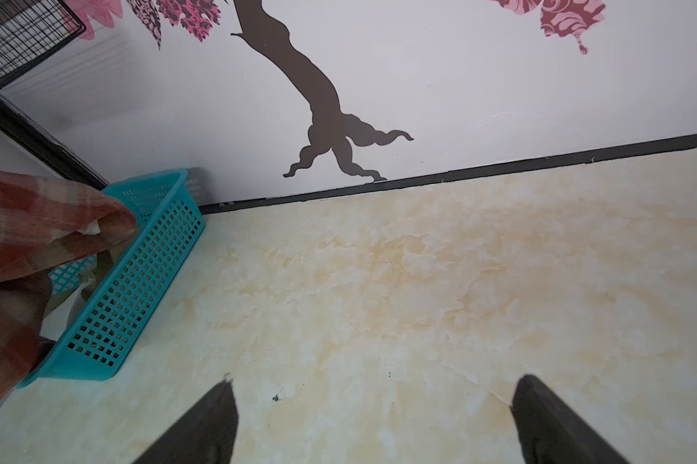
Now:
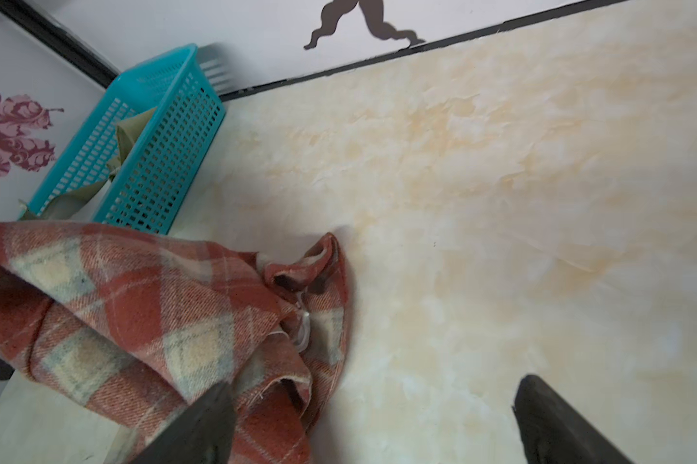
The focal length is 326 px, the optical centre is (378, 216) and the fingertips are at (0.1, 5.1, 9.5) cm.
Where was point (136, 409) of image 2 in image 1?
out of view
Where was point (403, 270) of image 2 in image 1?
[361, 400]
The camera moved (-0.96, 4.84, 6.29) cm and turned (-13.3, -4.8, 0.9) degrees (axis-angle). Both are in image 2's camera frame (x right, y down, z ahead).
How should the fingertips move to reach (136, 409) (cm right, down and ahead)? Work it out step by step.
Match in image 1: out of view, so can't triangulate
Estimated depth ≈ 24.2 cm
Right of the camera ≈ -18.0 cm
Down from the camera ≈ 13.5 cm
Offset = (right, down, depth) − fingertips = (-18.0, 13.5, 24.2) − (0.1, 5.1, 9.5) = (-18.1, 8.4, 14.7) cm
Between the fingers? no
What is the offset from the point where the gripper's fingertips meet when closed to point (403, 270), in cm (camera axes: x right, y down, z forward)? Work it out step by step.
Match in image 1: (361, 400)
Lens distortion: small, but non-square pixels can throw off triangulation
Estimated depth ≈ 31.0 cm
Right of the camera ≈ 2.4 cm
Down from the camera ≈ 4.8 cm
Offset = (right, down, depth) − fingertips = (2.4, 4.8, 31.0) − (0.1, 5.1, 9.5) = (2.3, -0.3, 21.5) cm
Between the fingers? no
